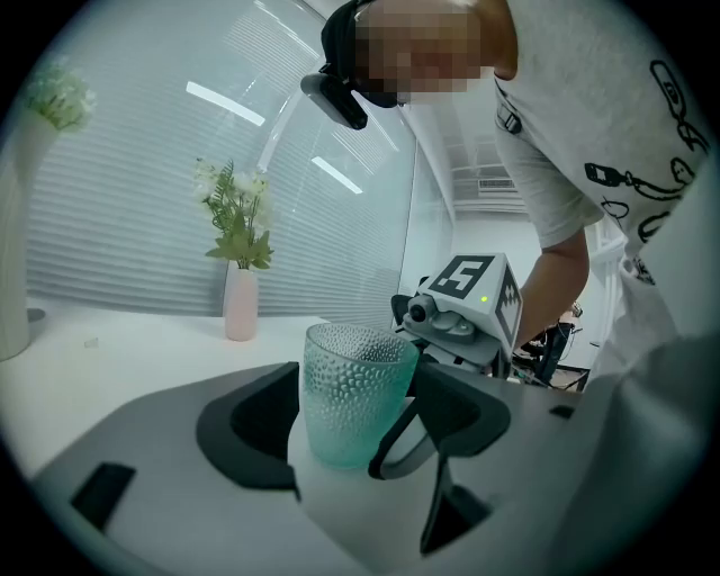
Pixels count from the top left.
What's the camera's distance to the pink vase? I need it in inches. (Use 'skip' if it's out of view.)
=> 10.0
